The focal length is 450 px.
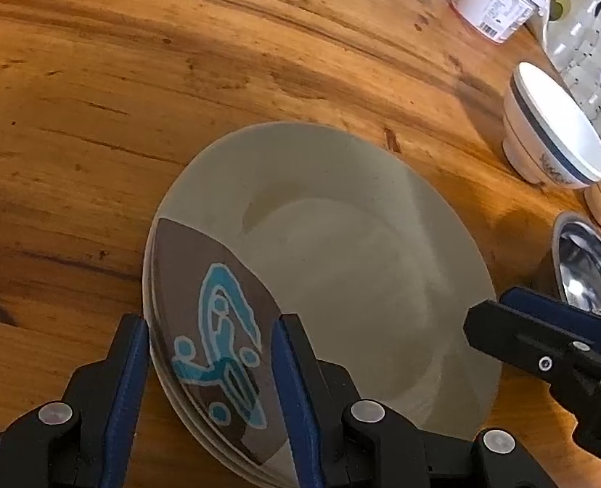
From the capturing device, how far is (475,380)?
0.537 feet

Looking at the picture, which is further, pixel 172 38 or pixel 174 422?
pixel 172 38

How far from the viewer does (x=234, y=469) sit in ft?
0.38

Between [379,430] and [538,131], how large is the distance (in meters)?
0.28

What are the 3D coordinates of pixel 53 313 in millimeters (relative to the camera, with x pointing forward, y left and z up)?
(136, 84, -26)

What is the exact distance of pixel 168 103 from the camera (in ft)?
0.67

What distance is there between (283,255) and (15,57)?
0.17 meters

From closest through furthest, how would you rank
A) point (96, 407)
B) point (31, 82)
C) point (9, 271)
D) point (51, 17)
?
point (96, 407) → point (9, 271) → point (31, 82) → point (51, 17)

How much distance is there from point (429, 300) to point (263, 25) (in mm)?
209

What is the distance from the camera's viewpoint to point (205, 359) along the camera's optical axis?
12.1 cm

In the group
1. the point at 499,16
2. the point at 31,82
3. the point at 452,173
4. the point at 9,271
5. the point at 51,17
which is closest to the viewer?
the point at 9,271

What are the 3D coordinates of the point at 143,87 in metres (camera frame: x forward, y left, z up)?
(0.202, 0.076, 0.078)

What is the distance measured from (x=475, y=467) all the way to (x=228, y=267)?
0.323 ft

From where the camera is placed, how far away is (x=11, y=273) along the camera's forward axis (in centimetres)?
13.4

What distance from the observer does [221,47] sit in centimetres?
24.3

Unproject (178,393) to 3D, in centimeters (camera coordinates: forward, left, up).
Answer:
(11.4, 3.2, -4.1)

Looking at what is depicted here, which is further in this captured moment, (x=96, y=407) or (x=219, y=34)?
(x=219, y=34)

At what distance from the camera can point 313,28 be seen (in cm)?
30.0

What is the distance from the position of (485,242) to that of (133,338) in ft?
0.75

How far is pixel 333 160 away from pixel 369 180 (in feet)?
0.06

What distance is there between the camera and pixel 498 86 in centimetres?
41.4

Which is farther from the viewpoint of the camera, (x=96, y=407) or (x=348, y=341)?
(x=348, y=341)

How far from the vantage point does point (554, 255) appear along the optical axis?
8.89 inches
